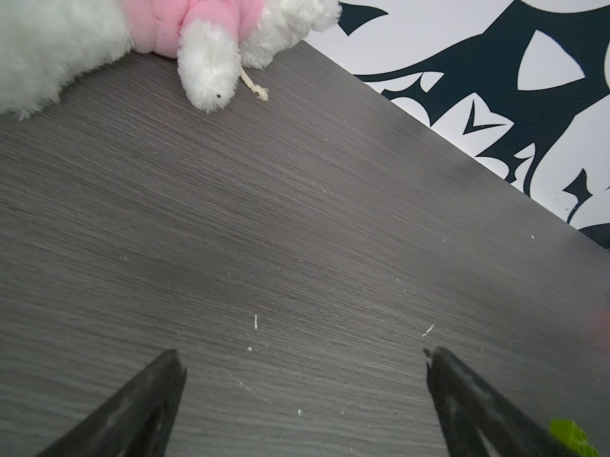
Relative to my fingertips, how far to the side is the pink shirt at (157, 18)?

Approximately 11.0 cm left.

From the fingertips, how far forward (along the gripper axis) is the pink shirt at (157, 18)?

It's 17.9 cm.

